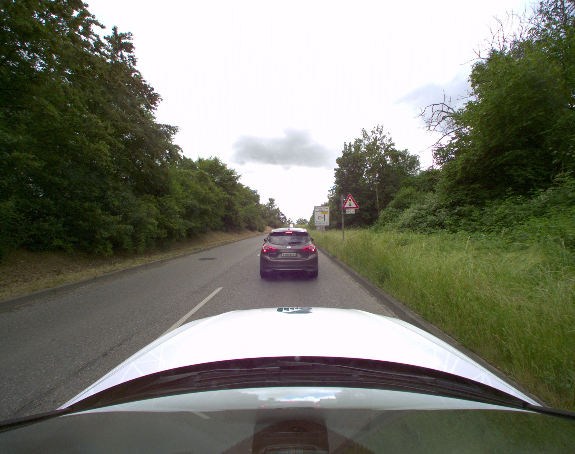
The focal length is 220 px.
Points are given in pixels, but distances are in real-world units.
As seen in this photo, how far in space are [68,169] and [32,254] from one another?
296 centimetres

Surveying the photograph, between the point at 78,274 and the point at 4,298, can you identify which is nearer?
the point at 4,298

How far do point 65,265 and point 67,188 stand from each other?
2.76 m

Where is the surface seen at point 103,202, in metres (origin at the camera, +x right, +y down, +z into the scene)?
(-7.85, -0.98, 8.98)

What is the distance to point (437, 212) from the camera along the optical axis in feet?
50.2

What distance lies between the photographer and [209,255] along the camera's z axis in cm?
1161

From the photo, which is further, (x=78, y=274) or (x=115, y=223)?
(x=115, y=223)

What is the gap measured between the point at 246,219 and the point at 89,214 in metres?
25.3

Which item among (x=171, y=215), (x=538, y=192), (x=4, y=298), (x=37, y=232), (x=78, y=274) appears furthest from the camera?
(x=171, y=215)

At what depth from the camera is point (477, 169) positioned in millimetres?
13949

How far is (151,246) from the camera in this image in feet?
36.6

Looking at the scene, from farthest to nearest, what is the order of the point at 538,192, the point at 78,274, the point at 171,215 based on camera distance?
the point at 171,215 → the point at 538,192 → the point at 78,274

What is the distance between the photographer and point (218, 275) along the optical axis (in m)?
6.93

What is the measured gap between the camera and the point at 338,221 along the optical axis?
33998 millimetres

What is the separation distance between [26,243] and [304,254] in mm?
8619

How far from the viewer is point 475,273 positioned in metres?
3.85

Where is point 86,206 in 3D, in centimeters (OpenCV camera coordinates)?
(-730, -69, 766)

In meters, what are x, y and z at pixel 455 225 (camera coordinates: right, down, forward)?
(9.36, -0.02, 12.31)

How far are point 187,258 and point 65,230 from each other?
4.29 meters

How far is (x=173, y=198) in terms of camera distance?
13160 millimetres

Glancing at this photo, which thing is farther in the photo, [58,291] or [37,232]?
[37,232]

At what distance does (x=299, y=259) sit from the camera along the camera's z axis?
20.0 feet

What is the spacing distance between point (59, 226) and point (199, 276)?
5.22 meters
